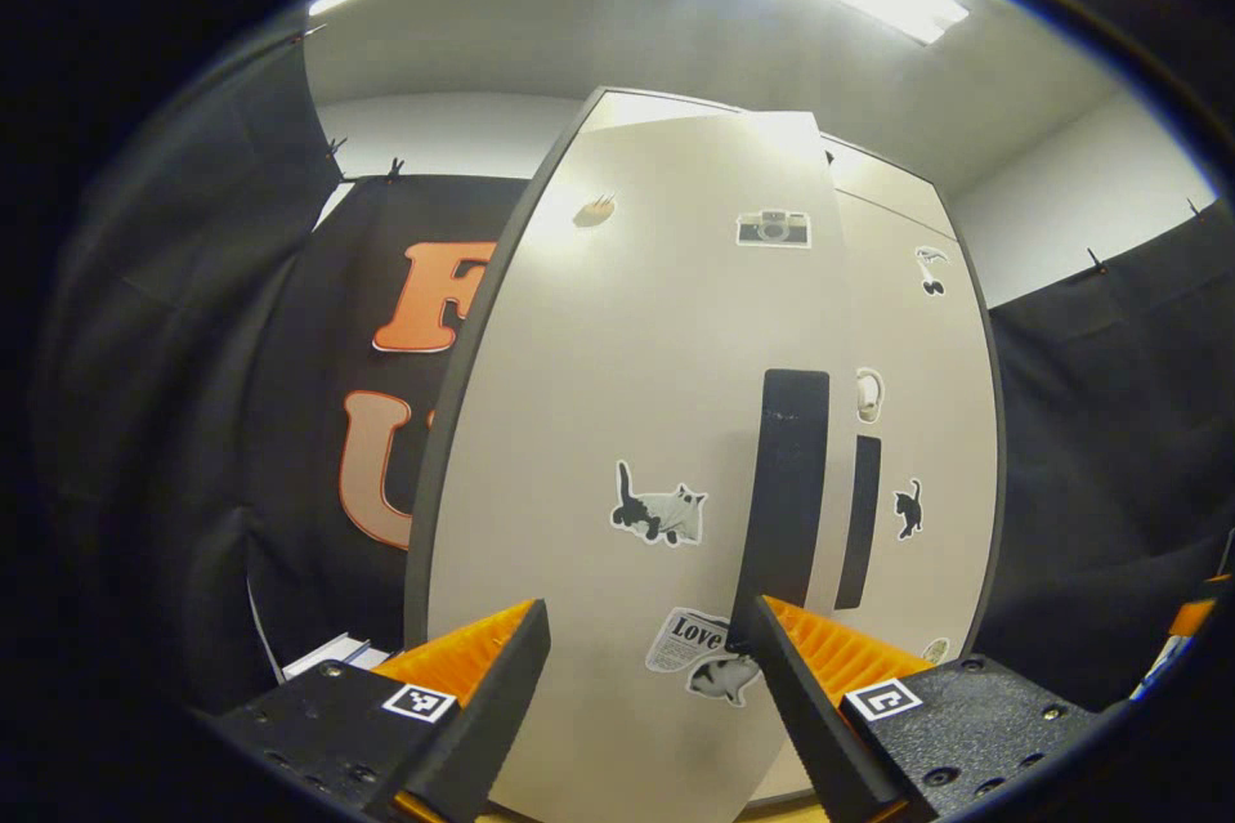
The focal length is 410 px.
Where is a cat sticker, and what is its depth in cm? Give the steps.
Position in the image: (657, 506)
Edge pixels: (618, 495), (703, 527)
Apparent span = sqrt((703 - 618)^2 + (527 - 495)^2) = 91 px
Physical span: about 5.4 cm
Distance from the camera = focal length * physical span / apparent span = 410 * 5.4 / 91 = 24.3 cm
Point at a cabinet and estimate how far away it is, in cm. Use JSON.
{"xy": [927, 361], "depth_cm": 30.1}
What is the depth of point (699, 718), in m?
0.193
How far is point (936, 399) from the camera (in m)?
0.292
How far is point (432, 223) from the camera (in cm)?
75.9
